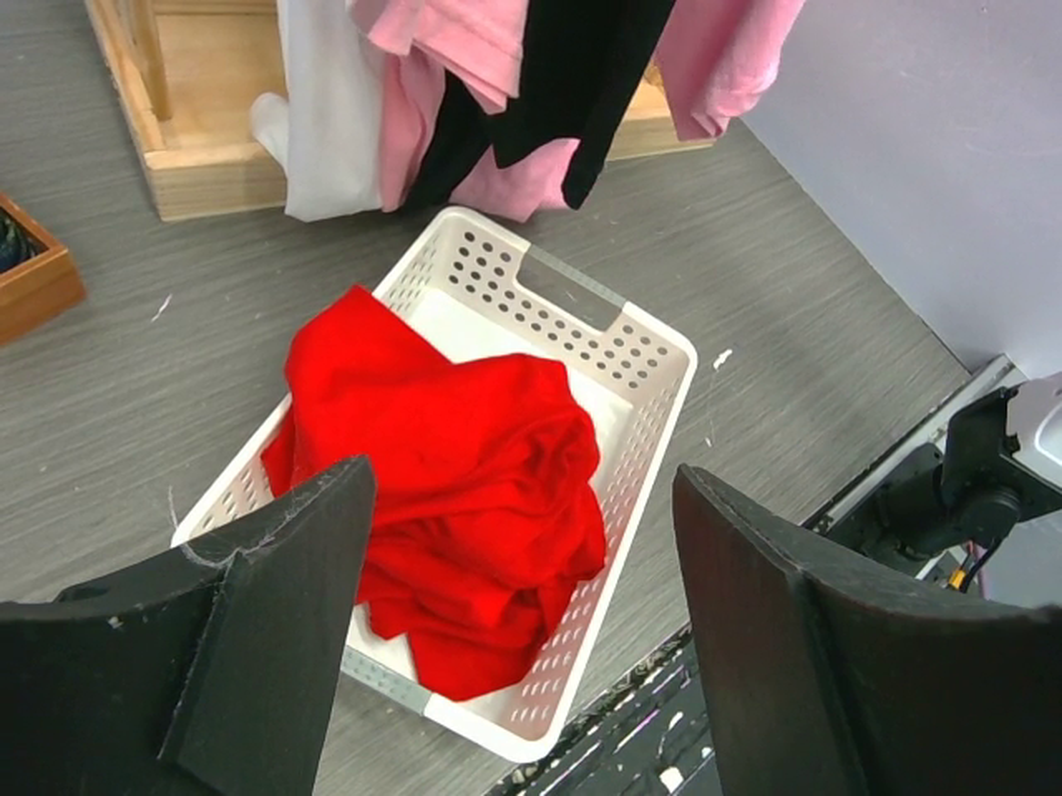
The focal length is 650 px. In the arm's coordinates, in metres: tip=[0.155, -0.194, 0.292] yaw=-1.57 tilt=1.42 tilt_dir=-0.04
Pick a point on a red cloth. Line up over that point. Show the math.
Red cloth: pixel (488, 529)
Where the gripper would land: (380, 661)
Error right in the picture ≈ 0.035 m
Error up in the picture ≈ 0.049 m
Picture right, in the arm's axes = (cos(yaw), sin(yaw)) = (cos(-1.57), sin(-1.57)) = (0.001, -1.000)
Picture up, in the arm's axes = (-sin(yaw), cos(yaw)) = (1.000, 0.001)
Move = error right × picture right + error up × picture up = 0.035 × (0.001, -1.000) + 0.049 × (1.000, 0.001) = (0.049, -0.035) m
Goal = tip + move = (0.155, -0.194) + (0.049, -0.035) = (0.204, -0.229) m
Length of the move = √(0.049² + (-0.035)²) = 0.060 m
Already lined up (within 0.02 m)? 0.060 ≥ 0.02, so no
